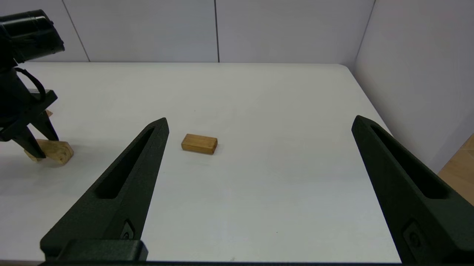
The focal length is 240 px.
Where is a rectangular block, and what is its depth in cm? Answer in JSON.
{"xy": [198, 143], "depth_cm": 41.2}
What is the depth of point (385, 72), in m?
0.517
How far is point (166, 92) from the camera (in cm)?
57.7
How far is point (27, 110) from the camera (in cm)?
31.9
